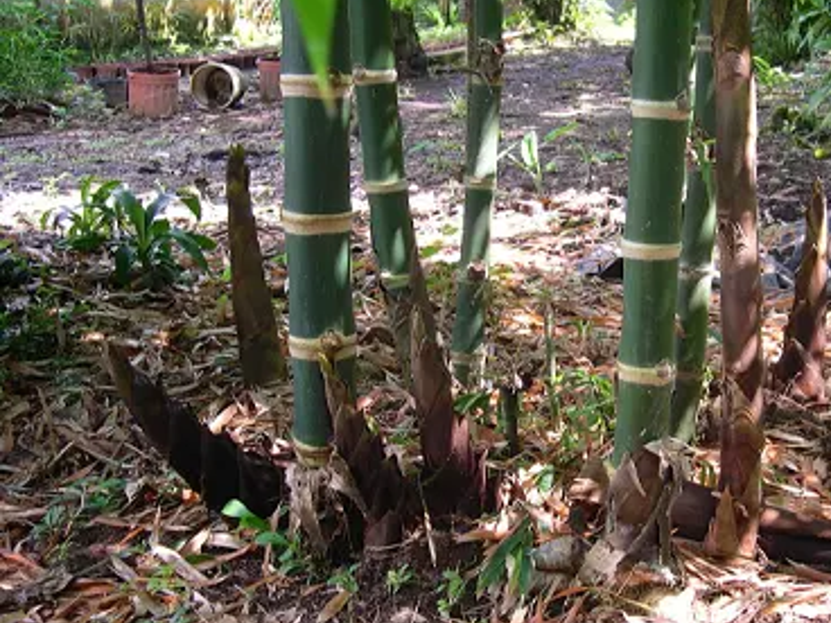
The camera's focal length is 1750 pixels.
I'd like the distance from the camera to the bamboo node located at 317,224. ~265.0 cm.
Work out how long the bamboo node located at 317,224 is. ~10.2 cm.
